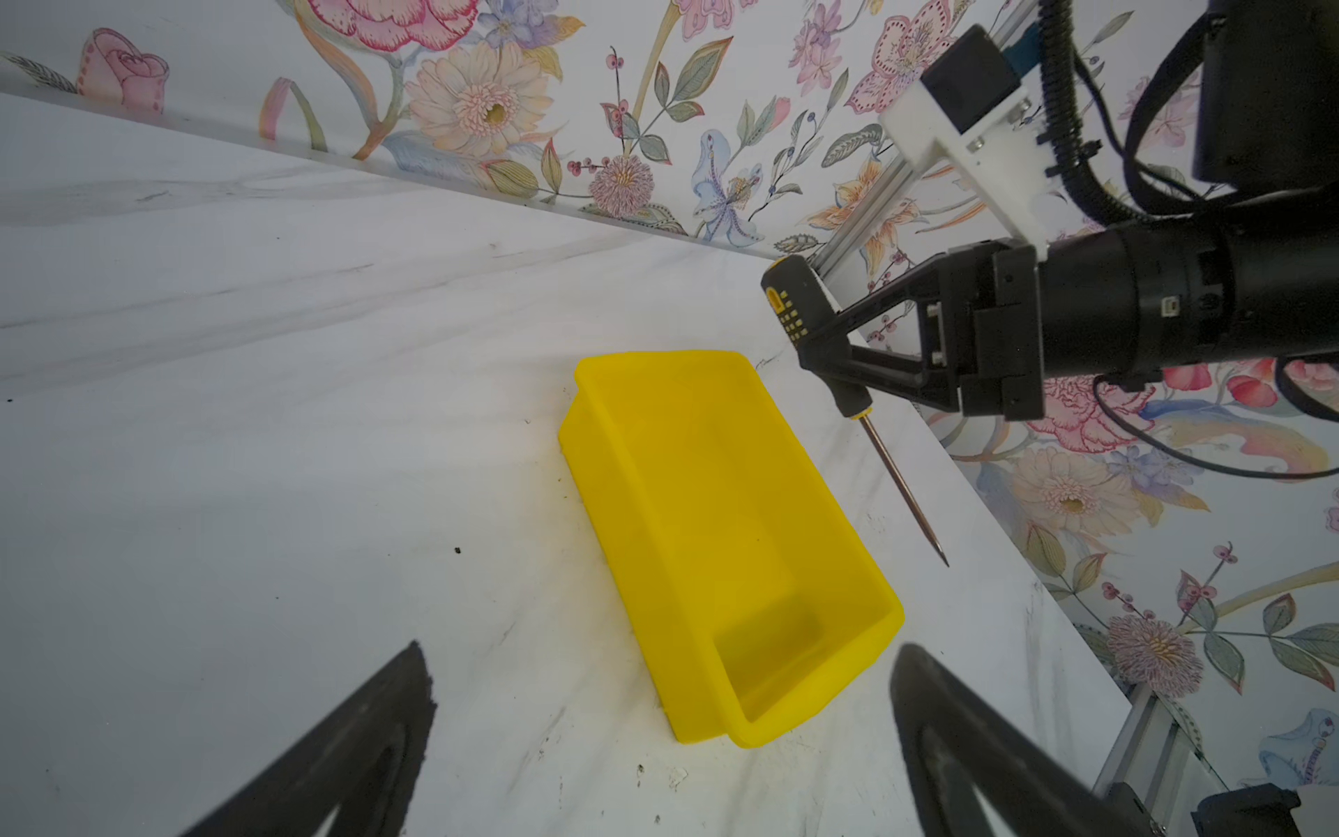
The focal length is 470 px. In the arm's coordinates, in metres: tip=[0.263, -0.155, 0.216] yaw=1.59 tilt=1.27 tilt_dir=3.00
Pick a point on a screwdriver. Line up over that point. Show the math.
Screwdriver: at (852, 406)
Spot straight below the gripper: (472, 796)
Offset right in the picture ≈ 0.127 m
Offset up in the picture ≈ 0.148 m
Picture right, in the arm's axes = (cos(yaw), sin(yaw)) = (cos(1.59), sin(1.59)) = (-0.019, 1.000)
Picture up, in the arm's axes = (-sin(yaw), cos(yaw)) = (-1.000, -0.019)
Move = offset right × picture right + offset up × picture up = 0.127 × (-0.019, 1.000) + 0.148 × (-1.000, -0.019) = (-0.150, 0.124) m
New position = tip + move = (0.263, -0.155) + (-0.150, 0.124) = (0.113, -0.031) m
Distance to move = √((-0.150)² + 0.124²) = 0.195 m
Already lined up (within 0.02 m)? 0.195 ≥ 0.02, so no
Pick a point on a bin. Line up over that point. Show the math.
Bin: at (622, 521)
Spot straight below the gripper: (472, 796)
Offset right in the picture ≈ 0.048 m
Offset up in the picture ≈ 0.126 m
Picture right, in the arm's axes = (cos(yaw), sin(yaw)) = (cos(1.59), sin(1.59)) = (-0.019, 1.000)
Picture up, in the arm's axes = (-sin(yaw), cos(yaw)) = (-1.000, -0.019)
Move = offset right × picture right + offset up × picture up = 0.048 × (-0.019, 1.000) + 0.126 × (-1.000, -0.019) = (-0.127, 0.046) m
New position = tip + move = (0.263, -0.155) + (-0.127, 0.046) = (0.136, -0.109) m
Distance to move = √((-0.127)² + 0.046²) = 0.135 m
Already lined up (within 0.02 m)? 0.135 ≥ 0.02, so no
